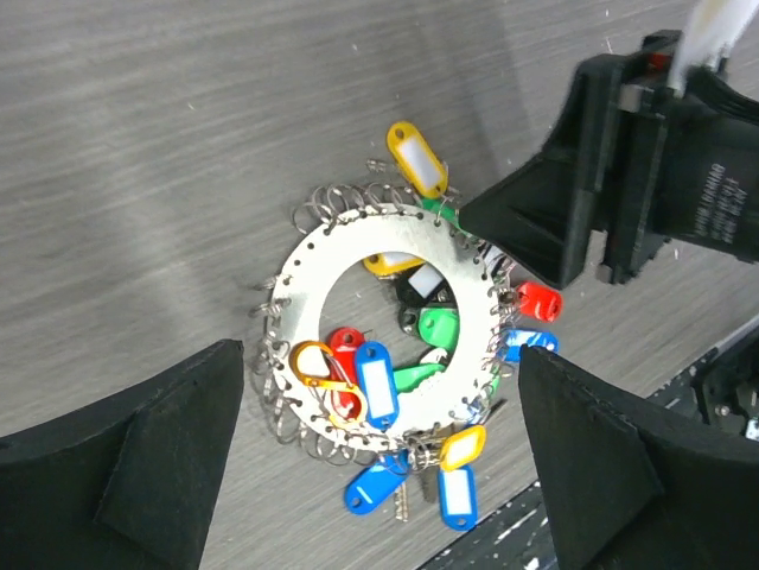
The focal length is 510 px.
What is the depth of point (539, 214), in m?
0.247
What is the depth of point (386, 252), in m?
0.288
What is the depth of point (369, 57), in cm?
28.6
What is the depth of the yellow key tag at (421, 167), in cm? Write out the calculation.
Real size ≈ 4.9 cm
Endpoints: (391, 126), (441, 195)
Apparent size = √((441 - 391)² + (195 - 126)²) = 85 px
Distance = focal length · real size / apparent size = 510 · 4.9 / 85 = 29.4 cm
